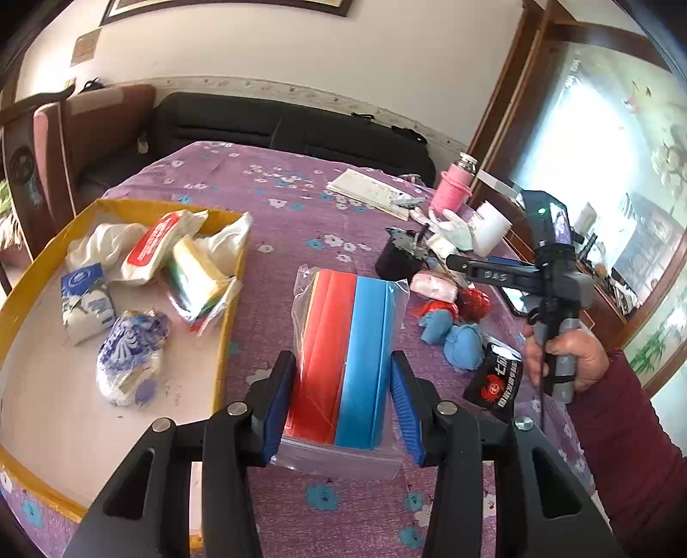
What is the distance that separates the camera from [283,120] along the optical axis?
127.3 centimetres

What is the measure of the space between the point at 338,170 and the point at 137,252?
0.576 meters

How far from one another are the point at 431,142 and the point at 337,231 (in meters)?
1.710

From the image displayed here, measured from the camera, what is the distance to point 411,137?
152.2 cm

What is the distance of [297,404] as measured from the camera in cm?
10.3

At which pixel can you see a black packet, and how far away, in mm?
(494,382), 216 mm

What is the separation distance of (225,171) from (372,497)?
584mm

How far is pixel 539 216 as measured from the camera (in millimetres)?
193

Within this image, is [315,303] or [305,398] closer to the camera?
[305,398]

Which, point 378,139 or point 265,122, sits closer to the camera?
point 265,122

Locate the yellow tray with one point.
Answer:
[228,335]

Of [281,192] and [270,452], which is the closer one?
[270,452]

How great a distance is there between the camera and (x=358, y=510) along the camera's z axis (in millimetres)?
134

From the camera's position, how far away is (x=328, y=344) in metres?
0.115

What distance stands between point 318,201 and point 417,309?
0.908ft

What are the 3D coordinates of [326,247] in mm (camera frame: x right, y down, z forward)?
(-21, -57, 364)

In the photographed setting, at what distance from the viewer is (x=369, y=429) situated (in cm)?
9.9

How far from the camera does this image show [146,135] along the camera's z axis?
1072mm

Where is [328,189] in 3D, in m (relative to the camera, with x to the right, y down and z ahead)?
(-0.029, -0.213, 0.540)
